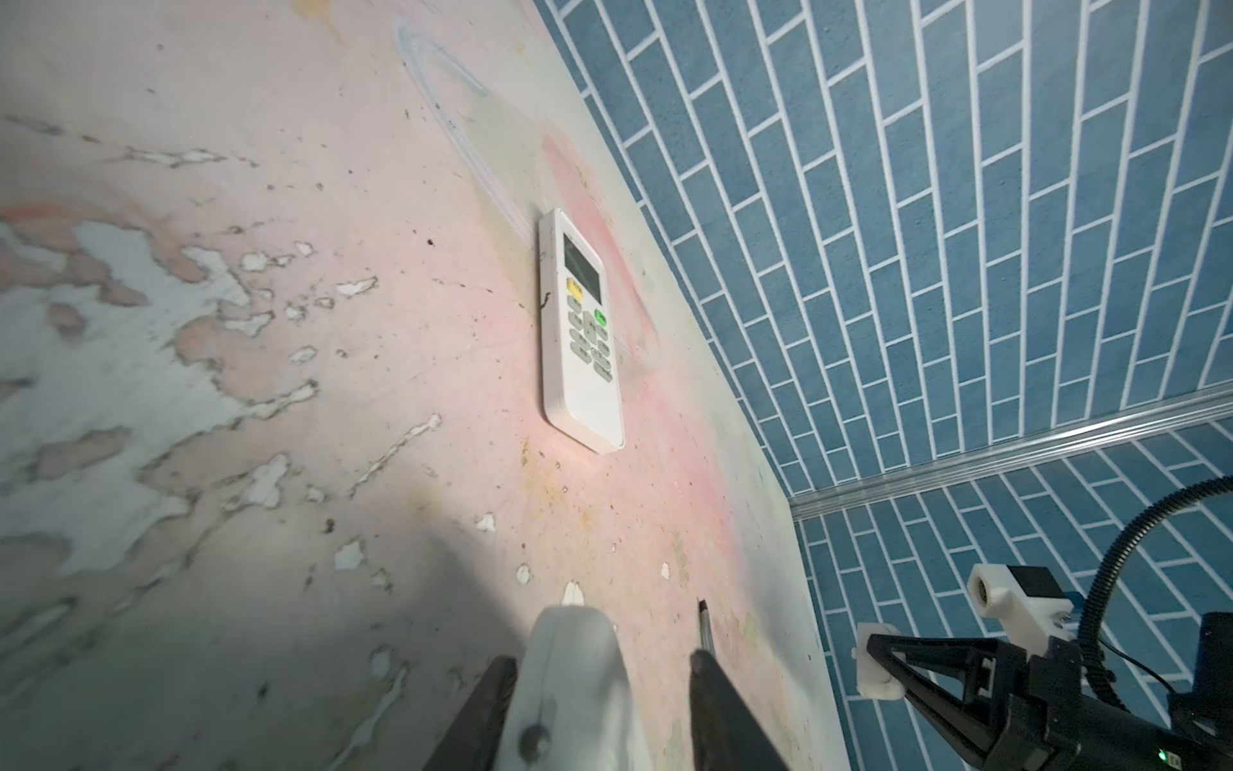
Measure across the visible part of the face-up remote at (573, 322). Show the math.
True span ~ 13.3 cm
Edge pixels: (562, 211), (587, 446)
Span in pixels = sqrt((587 - 562)**2 + (446 - 211)**2) = 236 px
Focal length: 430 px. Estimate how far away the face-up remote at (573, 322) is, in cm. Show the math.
Depth = focal length * true span / span in pixels = 430 * 13.3 / 236 = 24.2 cm
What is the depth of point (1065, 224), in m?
0.504
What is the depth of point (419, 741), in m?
0.109
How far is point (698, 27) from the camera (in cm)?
42.9
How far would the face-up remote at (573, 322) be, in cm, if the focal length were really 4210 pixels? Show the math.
Depth = focal length * true span / span in pixels = 4210 * 13.3 / 236 = 237.3 cm
